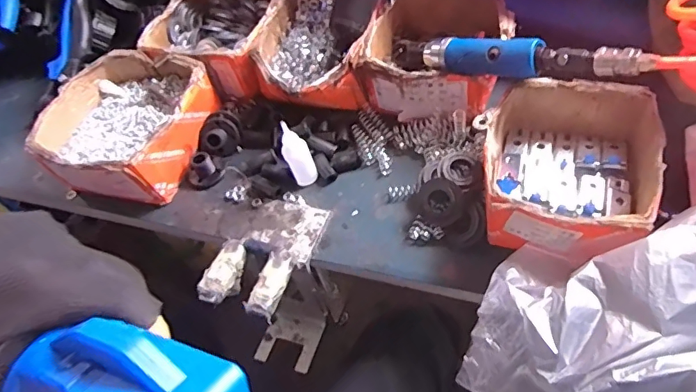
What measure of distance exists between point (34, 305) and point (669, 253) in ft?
1.244

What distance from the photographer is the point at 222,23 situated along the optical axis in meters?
0.665

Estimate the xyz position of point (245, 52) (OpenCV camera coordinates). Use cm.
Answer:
(-11.4, -16.5, 56.8)

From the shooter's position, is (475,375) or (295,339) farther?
(295,339)

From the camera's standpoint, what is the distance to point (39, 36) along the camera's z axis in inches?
27.74

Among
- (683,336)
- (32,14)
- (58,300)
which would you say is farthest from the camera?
(32,14)

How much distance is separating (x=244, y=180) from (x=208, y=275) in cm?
13.3

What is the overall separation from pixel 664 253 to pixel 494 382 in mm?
157

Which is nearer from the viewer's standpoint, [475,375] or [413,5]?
[475,375]

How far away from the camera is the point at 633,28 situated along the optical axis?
21.08 inches

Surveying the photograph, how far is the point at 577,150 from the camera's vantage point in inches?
18.05

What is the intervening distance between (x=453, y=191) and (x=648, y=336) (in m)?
0.196

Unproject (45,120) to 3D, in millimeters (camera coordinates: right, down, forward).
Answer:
(-322, -83, 567)

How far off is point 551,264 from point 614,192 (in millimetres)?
98

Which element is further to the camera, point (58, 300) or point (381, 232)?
point (381, 232)

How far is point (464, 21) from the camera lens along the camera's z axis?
0.592 metres

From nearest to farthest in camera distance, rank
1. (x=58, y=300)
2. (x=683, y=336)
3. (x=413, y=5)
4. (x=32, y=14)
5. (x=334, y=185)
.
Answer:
(x=58, y=300) < (x=683, y=336) < (x=334, y=185) < (x=413, y=5) < (x=32, y=14)

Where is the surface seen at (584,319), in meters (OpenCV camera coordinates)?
(0.174, 0.090, 0.346)

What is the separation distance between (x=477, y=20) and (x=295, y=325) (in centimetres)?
43.0

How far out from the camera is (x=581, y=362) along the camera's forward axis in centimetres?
33.6

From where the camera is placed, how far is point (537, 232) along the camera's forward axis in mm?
402

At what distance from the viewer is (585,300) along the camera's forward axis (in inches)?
13.76

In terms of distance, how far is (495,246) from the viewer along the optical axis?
17.63 inches
